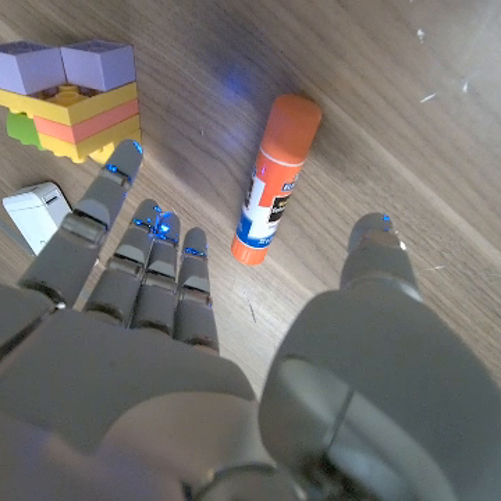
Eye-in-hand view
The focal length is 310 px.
> What's the grasp width for the glue stick? Use a full sentence.
The breadth of the glue stick is about 2.5 centimetres.
> How much length does the glue stick have? Use a full sentence.
From one end to the other, the glue stick is roughly 10.4 centimetres.
